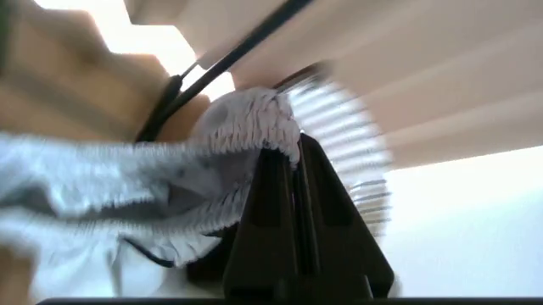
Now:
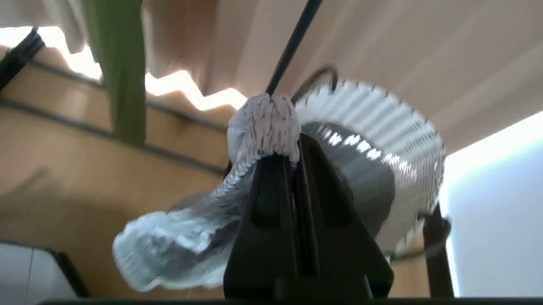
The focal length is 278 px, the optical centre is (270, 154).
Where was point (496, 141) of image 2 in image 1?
[418, 179]
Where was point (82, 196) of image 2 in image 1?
out of view
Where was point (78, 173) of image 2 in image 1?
out of view
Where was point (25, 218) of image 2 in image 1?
out of view
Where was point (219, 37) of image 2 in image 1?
out of view
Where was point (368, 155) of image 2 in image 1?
hidden
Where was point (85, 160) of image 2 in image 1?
out of view
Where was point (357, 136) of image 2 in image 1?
hidden
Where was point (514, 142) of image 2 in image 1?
[433, 185]
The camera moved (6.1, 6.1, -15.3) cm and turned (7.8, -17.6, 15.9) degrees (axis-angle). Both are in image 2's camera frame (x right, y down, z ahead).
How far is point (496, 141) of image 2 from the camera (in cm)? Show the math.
In image 1: (418, 179)
Lens distortion: small
Corrected for the turn = (418, 179) rotated by (-7.8, 17.6, -15.9) degrees = (564, 162)
Disparity in x = 564 - 496 = 68 px
Pixels from centre = 564 - 270 = 294 px
Depth = (focal length · move right - pixels from centre · move ahead) / disparity = (278 · 6.1 - 294 · (-15.3)) / 68 = (1695.8 - (-4498.2)) / 68 = 6194 / 68 = 91.1 cm
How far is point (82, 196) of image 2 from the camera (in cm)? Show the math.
In image 1: out of view, so can't triangulate
Depth by eye ≈ 72.4 cm
